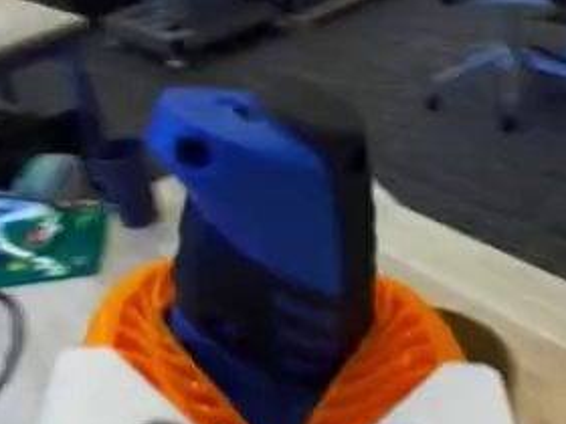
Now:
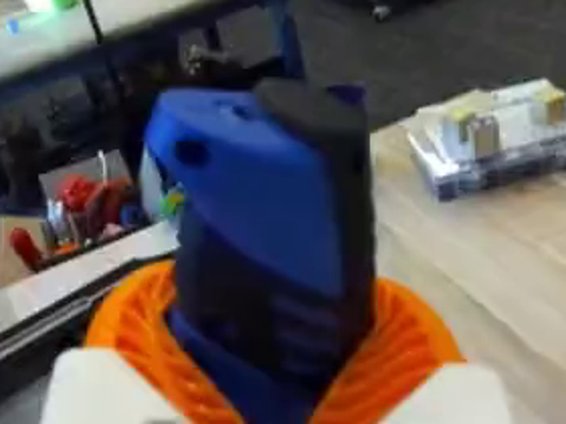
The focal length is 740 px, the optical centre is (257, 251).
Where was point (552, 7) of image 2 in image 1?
[330, 62]
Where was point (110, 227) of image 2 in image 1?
out of view
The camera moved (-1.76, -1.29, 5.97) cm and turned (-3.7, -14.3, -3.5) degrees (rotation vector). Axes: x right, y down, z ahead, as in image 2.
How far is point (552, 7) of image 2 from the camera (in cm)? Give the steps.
In image 1: (330, 62)
Lens distortion: small
Corrected for the turn = (330, 62) rotated by (3.7, 14.3, 3.5) degrees = (543, 8)
Disparity in x = 543 - 552 = -9 px, too small to triangulate
Depth by eye ≈ 350.6 cm
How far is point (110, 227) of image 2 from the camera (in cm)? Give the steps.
In image 1: out of view, so can't triangulate
Depth by eye ≈ 115.1 cm
